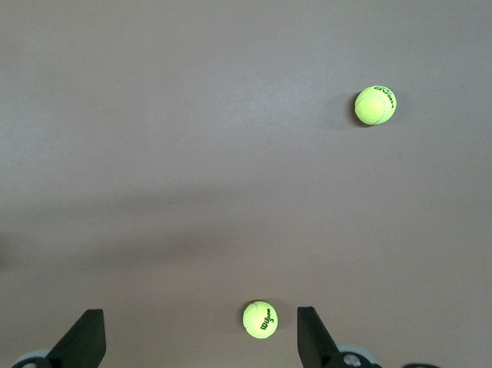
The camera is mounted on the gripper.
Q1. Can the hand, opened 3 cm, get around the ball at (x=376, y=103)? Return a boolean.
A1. False

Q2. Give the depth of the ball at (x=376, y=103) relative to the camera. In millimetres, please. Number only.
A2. 549

